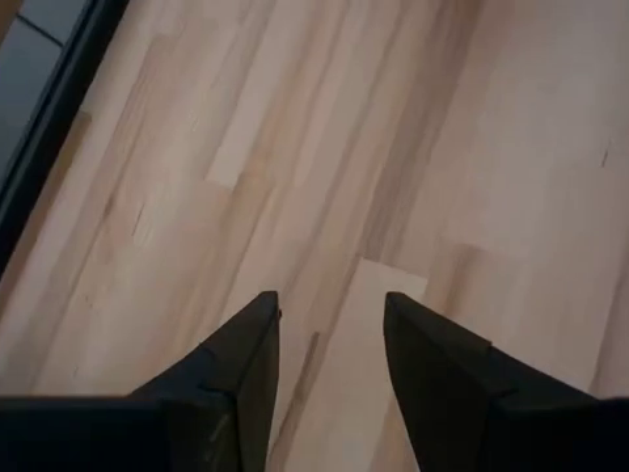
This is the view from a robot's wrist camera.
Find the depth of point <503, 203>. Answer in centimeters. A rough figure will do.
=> 25 centimetres.
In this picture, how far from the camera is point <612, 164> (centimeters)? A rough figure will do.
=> 24 centimetres.
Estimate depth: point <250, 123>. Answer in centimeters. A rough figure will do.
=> 30 centimetres.
